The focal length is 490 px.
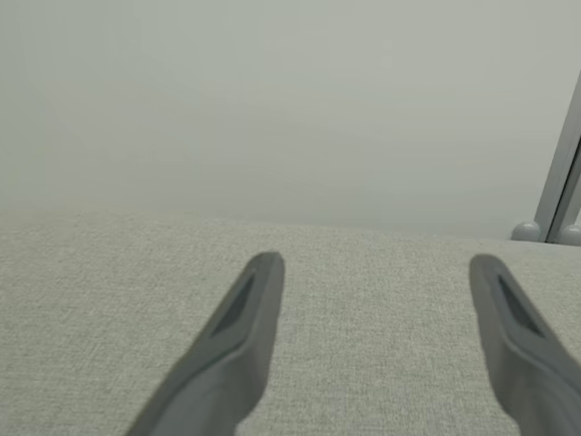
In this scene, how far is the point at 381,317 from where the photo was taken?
11.74 inches

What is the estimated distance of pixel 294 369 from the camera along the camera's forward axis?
262 mm

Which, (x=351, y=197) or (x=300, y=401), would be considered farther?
(x=351, y=197)

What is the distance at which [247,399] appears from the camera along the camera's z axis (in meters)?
0.083

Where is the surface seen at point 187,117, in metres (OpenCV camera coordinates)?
(-0.131, -0.131, 0.687)

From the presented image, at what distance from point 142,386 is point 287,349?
0.074 meters

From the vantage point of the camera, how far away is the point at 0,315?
0.314 metres

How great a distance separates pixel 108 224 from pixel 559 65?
53.3cm

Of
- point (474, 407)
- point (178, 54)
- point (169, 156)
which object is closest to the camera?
point (474, 407)

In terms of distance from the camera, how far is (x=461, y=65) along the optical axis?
589 millimetres

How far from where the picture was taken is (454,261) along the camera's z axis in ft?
1.197

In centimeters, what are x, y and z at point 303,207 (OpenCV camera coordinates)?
(1.9, -1.4, 72.4)

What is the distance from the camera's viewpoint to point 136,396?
0.254m

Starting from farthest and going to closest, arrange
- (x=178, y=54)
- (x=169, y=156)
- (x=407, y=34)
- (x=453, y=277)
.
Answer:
(x=169, y=156) → (x=178, y=54) → (x=407, y=34) → (x=453, y=277)

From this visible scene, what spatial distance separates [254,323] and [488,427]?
0.619ft

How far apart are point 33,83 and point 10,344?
509 mm

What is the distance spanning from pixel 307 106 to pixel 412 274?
0.362 m

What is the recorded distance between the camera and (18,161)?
76.5cm

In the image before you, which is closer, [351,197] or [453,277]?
[453,277]

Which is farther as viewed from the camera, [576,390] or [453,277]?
[453,277]

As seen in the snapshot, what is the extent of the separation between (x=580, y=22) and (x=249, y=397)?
633mm

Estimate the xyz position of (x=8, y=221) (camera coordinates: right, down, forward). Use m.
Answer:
(-0.224, 0.003, 0.442)

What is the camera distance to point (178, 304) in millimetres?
319
